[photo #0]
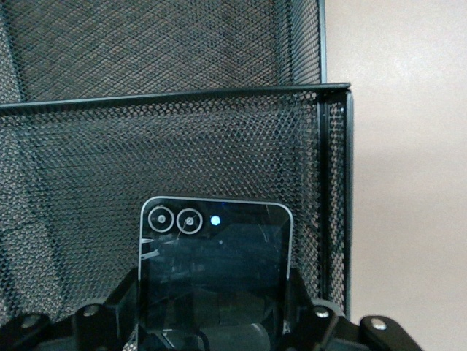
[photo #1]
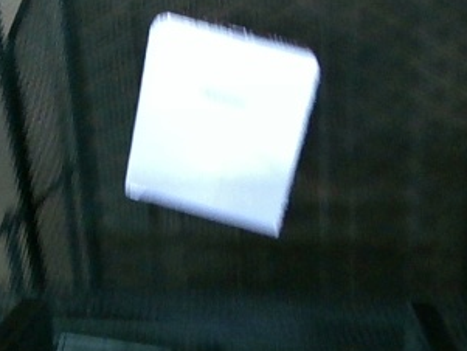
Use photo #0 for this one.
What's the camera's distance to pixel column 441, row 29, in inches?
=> roughly 10.4 in
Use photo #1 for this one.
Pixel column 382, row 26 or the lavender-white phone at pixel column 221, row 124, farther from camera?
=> pixel column 382, row 26
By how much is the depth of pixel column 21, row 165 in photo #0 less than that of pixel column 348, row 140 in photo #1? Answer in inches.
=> 3.3 in
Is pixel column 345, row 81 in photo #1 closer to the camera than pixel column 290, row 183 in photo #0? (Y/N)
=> N
